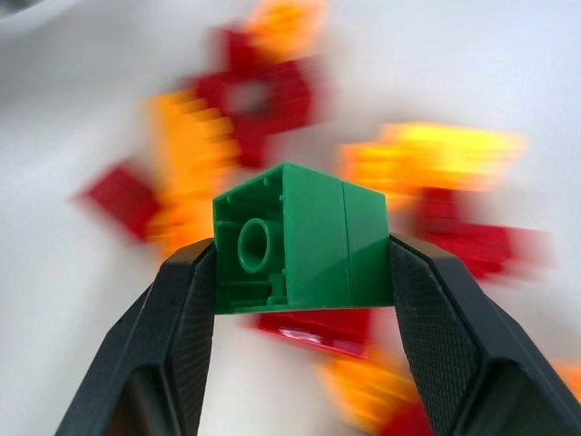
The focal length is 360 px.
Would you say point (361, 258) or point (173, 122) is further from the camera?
point (173, 122)

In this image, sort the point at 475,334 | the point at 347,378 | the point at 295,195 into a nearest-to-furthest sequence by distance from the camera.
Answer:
the point at 475,334
the point at 295,195
the point at 347,378

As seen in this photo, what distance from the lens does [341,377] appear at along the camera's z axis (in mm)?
150

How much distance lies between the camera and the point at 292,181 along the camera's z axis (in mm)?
88

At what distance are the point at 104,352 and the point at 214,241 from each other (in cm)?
4.2

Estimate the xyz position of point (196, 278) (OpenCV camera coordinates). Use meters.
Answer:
(-0.019, 0.013, 0.078)

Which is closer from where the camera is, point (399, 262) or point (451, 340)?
point (451, 340)

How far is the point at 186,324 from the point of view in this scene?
67mm

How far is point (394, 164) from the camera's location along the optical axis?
7.31 inches

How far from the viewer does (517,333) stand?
6.2 centimetres

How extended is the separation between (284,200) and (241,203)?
0.02 metres

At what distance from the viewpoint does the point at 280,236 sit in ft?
0.30

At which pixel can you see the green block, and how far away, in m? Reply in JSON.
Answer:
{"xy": [300, 240], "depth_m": 0.084}

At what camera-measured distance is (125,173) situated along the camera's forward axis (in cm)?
18.8

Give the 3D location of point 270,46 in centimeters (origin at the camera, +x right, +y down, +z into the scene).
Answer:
(-1.0, -10.8, 22.4)

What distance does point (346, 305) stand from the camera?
0.289ft

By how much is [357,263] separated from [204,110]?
0.473 ft
